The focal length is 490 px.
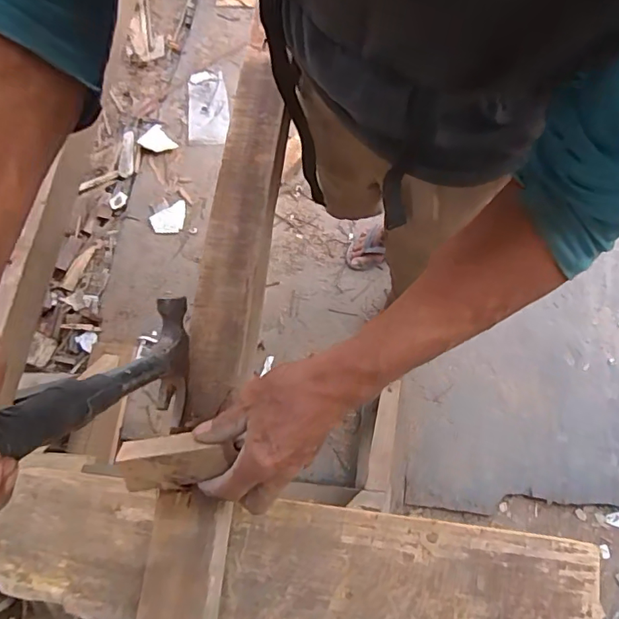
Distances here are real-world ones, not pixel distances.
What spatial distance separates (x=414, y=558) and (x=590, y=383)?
3.031 ft

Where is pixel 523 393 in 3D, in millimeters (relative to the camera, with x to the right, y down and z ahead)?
(532, 208, 1158)

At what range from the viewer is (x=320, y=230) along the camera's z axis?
1.392 m

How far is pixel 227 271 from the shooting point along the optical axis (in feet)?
1.670

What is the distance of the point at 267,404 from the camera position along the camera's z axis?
37.9 centimetres

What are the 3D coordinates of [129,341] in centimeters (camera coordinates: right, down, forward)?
(-45.8, 8.7, 134.8)

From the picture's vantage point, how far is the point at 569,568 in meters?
0.409

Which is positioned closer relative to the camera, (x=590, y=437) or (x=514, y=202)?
(x=514, y=202)

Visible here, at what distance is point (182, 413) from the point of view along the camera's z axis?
45.7cm

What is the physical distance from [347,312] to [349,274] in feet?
0.348

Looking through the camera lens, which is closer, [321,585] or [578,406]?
[321,585]

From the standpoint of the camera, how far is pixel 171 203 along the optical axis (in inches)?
57.25

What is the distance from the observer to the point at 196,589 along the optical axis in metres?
0.418

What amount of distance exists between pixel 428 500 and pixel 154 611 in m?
0.813

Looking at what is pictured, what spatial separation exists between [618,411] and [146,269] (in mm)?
1267

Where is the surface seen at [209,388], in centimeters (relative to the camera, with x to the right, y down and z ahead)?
(-9.1, 7.5, 47.2)

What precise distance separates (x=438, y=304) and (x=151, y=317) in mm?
1148

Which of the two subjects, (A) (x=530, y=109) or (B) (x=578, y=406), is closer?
(A) (x=530, y=109)

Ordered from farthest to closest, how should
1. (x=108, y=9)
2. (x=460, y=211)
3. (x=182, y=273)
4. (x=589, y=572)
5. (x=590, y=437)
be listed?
(x=182, y=273) → (x=590, y=437) → (x=460, y=211) → (x=589, y=572) → (x=108, y=9)

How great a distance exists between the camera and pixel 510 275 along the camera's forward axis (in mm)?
319

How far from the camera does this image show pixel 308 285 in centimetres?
134.7

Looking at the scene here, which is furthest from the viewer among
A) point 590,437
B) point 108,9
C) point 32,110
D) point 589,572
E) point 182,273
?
point 182,273

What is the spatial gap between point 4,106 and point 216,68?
1.504 metres
